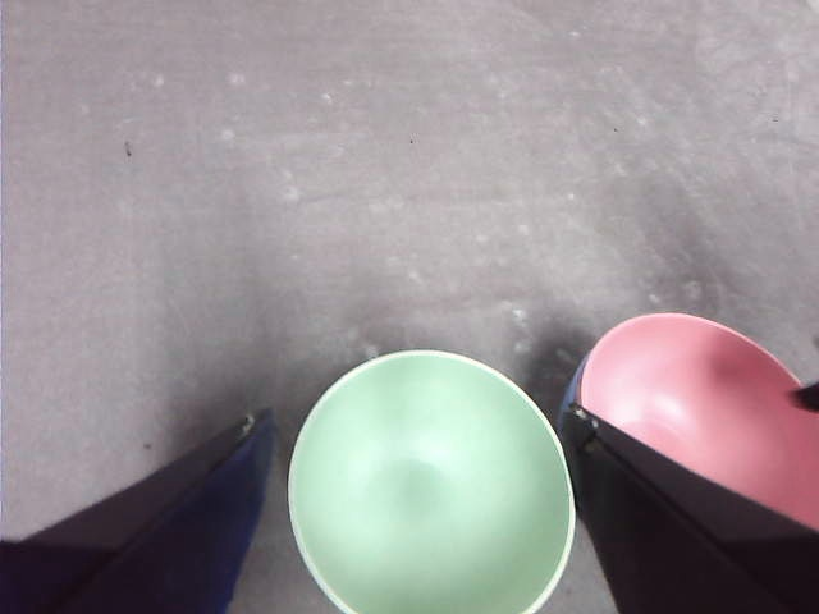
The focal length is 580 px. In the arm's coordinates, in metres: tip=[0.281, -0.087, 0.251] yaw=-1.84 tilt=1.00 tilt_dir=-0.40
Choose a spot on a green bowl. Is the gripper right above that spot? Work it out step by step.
Green bowl: at (433, 505)
Spot straight below the gripper: (347, 585)
Offset right in the picture ≈ 0.054 m
Offset up in the picture ≈ 0.056 m
Picture right, in the arm's axes = (cos(yaw), sin(yaw)) = (cos(-1.84), sin(-1.84)) = (-0.266, -0.964)
Picture up, in the arm's axes = (-sin(yaw), cos(yaw)) = (0.964, -0.266)
Move = offset right × picture right + offset up × picture up = 0.054 × (-0.266, -0.964) + 0.056 × (0.964, -0.266) = (0.040, -0.067) m
Target = tip + move = (0.281, -0.087) + (0.040, -0.067) = (0.321, -0.154) m
Length of the move = √(0.040² + (-0.067)²) = 0.078 m
Lined up (within 0.02 m)? 0.078 ≥ 0.02, so no
